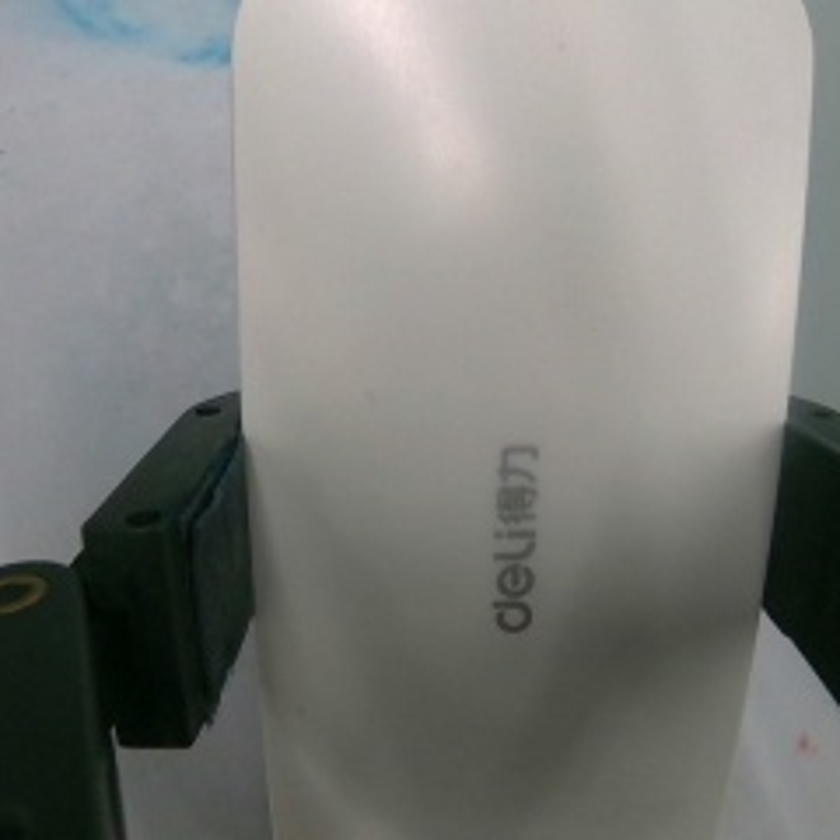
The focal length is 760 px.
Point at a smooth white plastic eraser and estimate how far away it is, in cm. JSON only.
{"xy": [519, 162], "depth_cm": 7.8}
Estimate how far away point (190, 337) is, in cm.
15.4
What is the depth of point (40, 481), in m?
0.135
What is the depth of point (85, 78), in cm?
16.7
